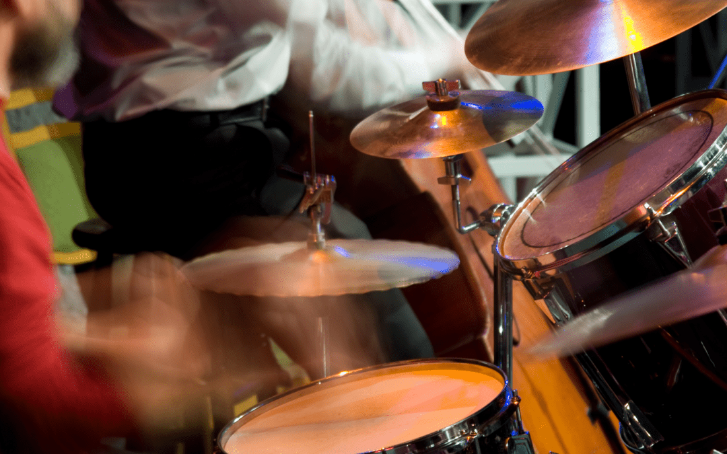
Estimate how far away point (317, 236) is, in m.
2.909
